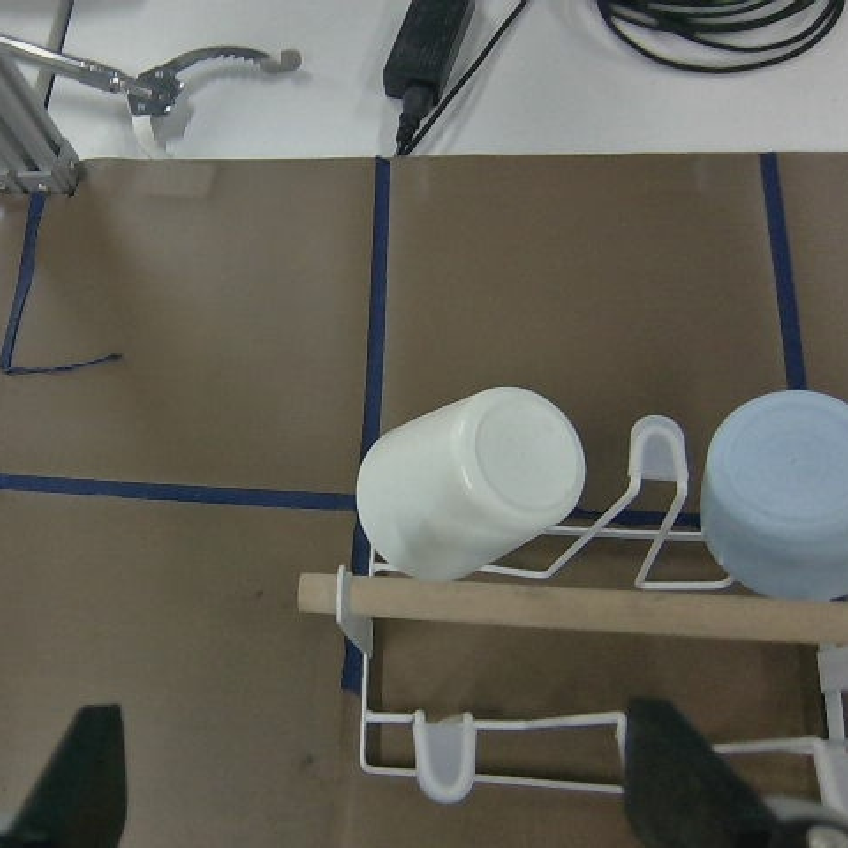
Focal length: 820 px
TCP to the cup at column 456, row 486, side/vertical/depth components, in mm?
right 42, up 18, forward 148
